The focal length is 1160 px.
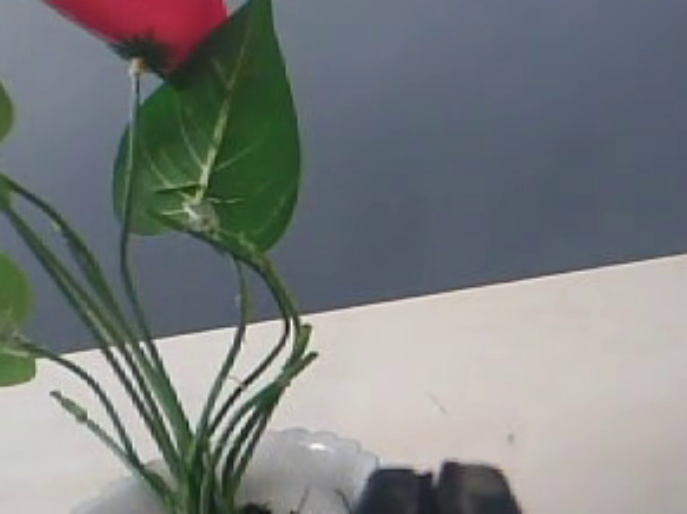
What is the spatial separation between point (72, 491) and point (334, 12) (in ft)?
1.61

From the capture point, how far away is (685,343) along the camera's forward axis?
1.985 ft

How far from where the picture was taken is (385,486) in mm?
110

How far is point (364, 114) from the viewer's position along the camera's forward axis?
1004 millimetres

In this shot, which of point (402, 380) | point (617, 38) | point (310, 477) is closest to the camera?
point (310, 477)

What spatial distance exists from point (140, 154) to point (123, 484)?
12.2cm

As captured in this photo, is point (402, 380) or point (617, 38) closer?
point (402, 380)

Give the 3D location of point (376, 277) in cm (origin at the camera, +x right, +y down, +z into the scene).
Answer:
(3.1, 1.9, 107.3)

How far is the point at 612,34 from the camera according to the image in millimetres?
931

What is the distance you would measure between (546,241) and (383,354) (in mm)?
387

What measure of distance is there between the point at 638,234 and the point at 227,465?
0.68 meters

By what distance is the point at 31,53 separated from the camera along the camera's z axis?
1035 mm

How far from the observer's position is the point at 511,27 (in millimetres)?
945

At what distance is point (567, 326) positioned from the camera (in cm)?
65.6

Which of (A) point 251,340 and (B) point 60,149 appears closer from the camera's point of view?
(A) point 251,340

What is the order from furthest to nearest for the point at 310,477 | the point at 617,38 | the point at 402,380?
the point at 617,38, the point at 402,380, the point at 310,477

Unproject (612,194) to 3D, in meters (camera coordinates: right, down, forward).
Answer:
(0.234, -0.054, 0.996)

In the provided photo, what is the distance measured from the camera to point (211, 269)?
3.567 ft

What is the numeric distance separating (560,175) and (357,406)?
17.04 inches

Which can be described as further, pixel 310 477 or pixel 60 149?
pixel 60 149

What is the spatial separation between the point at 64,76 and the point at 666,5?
0.52 m

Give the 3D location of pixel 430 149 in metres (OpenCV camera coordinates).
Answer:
(0.076, -0.094, 1.007)

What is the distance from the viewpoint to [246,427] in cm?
41.9
